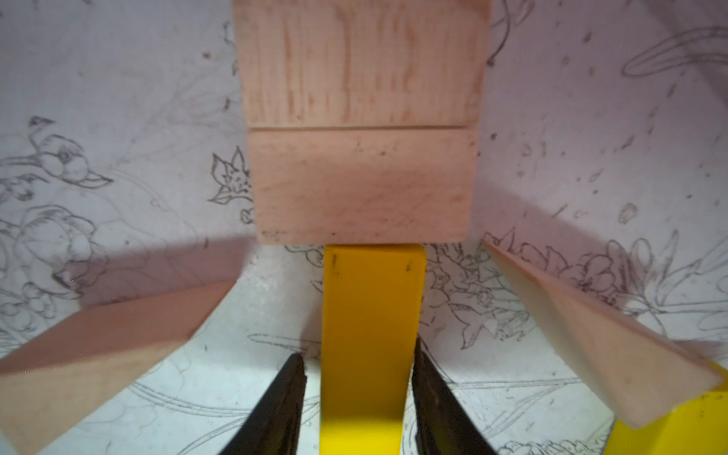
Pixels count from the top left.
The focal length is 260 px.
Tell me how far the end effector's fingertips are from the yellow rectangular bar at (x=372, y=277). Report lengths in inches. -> 1.6in
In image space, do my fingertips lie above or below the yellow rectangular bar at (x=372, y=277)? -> below
